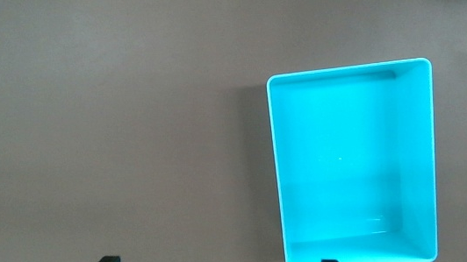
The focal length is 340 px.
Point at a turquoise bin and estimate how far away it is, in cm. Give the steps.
Position in the image: (352, 127)
Edge pixels: (277, 176), (434, 159)
Apparent span = sqrt((434 - 277)^2 + (176 - 159)^2) = 158 px
True span ≈ 25.6 cm
Depth = focal length * true span / apparent span = 340 * 25.6 / 158 = 55.1 cm
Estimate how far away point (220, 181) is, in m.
0.621
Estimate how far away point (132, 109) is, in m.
0.602
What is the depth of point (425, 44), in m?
0.583
